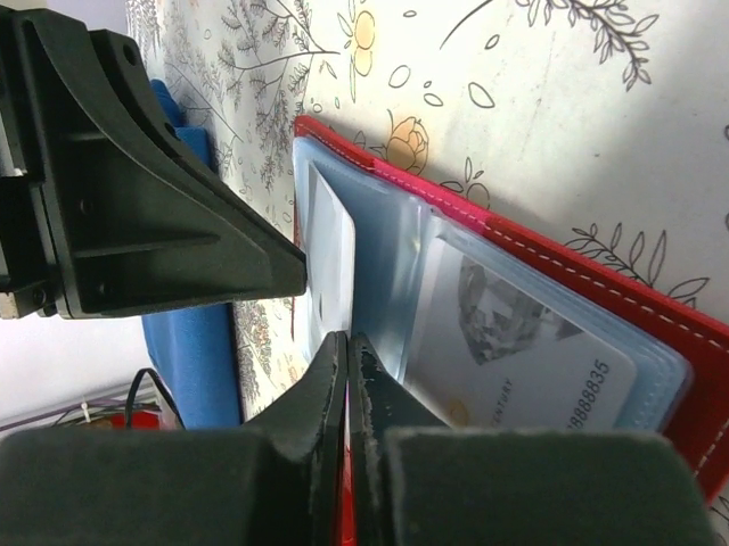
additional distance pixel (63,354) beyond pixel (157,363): 0.199 metres
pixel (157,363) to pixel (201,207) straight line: 0.364 metres
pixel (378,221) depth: 0.138 metres
